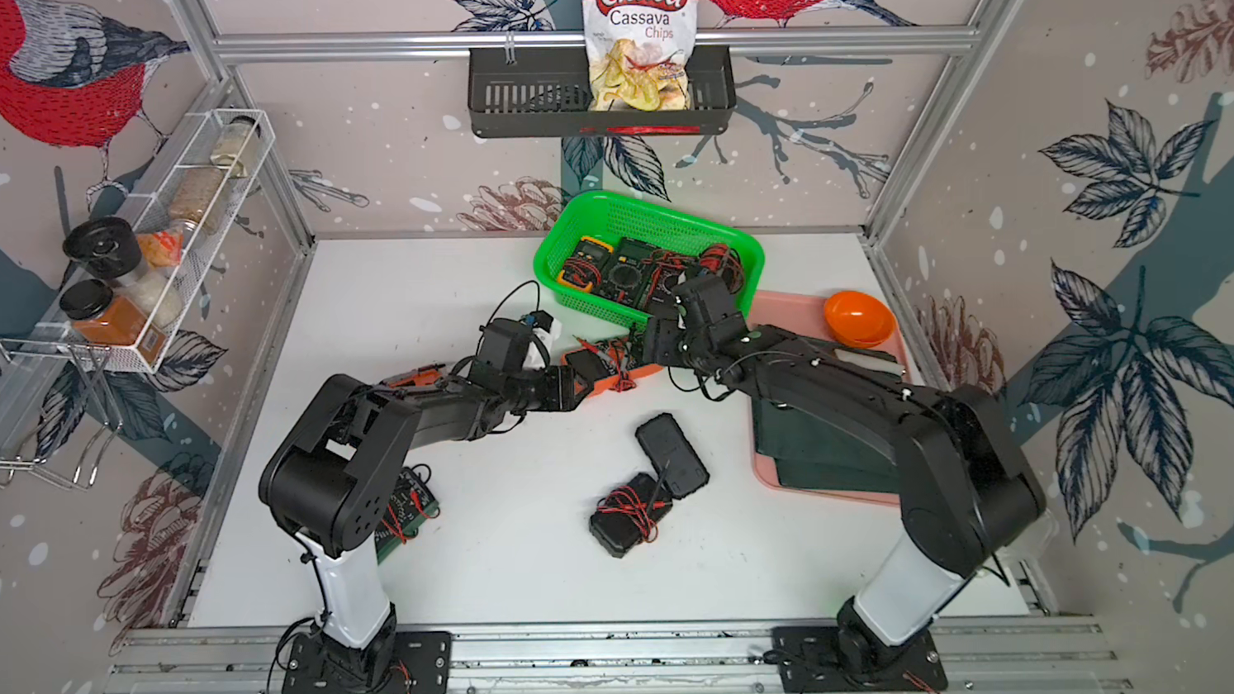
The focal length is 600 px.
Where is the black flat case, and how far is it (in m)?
(674, 457), 0.887 m
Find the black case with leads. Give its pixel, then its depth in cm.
(628, 515), 82.0 cm
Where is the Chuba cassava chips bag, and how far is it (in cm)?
(642, 52), 85.1 cm
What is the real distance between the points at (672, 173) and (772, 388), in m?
0.65
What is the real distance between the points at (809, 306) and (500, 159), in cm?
64.4
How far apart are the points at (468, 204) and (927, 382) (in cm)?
90.5
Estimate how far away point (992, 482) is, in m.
0.49
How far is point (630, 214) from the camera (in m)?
1.17
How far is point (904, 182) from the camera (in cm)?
115.8
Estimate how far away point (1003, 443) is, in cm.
48.8
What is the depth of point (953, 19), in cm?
95.0
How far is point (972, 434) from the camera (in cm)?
51.3
